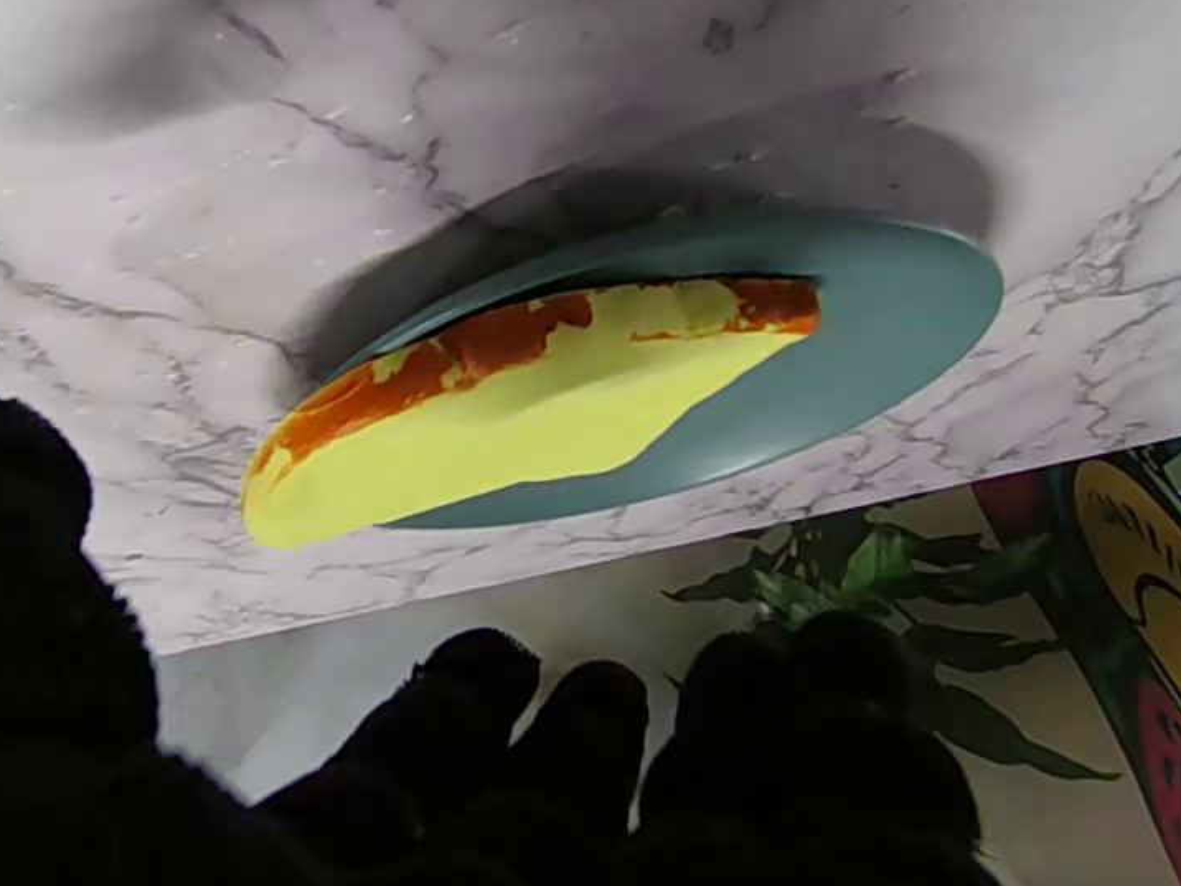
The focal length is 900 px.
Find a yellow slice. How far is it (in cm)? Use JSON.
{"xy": [533, 398], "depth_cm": 19.1}
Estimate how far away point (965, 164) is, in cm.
19.2
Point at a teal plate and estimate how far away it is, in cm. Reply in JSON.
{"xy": [908, 282], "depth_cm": 20.3}
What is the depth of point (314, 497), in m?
0.21
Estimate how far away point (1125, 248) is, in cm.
24.9
